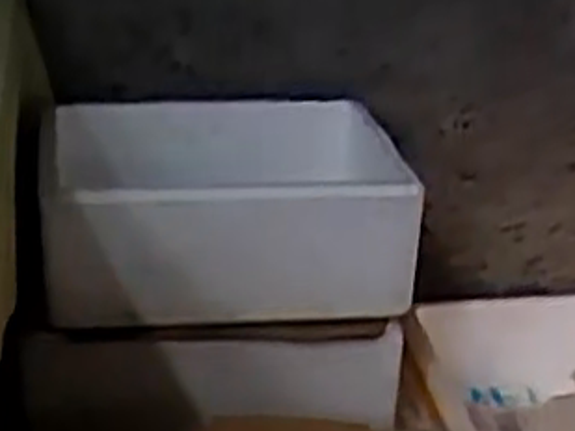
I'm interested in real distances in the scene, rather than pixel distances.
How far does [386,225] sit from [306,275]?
0.105 m

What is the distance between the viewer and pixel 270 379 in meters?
1.286

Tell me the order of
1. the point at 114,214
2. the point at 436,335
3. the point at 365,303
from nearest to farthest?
the point at 114,214 < the point at 365,303 < the point at 436,335

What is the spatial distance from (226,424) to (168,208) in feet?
0.754

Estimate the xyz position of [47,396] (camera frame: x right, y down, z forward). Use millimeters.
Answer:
(-240, 181, 1182)

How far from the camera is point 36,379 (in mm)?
1179

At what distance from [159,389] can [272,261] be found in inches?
6.97

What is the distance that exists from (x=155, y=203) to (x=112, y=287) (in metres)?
0.102

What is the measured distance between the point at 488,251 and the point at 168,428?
0.690 meters

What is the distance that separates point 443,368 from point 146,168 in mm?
503

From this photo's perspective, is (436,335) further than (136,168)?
Yes

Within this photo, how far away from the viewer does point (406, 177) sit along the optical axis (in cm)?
131.0

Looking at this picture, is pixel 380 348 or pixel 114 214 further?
pixel 380 348

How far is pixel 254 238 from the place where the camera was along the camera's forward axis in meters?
1.221

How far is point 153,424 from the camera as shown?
1.212m

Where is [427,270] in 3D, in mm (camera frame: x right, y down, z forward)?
(196, 77, 1695)

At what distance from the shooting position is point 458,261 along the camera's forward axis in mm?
1728

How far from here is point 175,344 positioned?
48.58 inches

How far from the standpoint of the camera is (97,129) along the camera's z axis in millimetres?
1391

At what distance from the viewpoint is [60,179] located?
1.153 meters

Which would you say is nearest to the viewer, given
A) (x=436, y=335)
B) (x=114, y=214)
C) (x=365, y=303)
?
(x=114, y=214)

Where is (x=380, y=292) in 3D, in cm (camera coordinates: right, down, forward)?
(10.0, 8.4, 129.9)
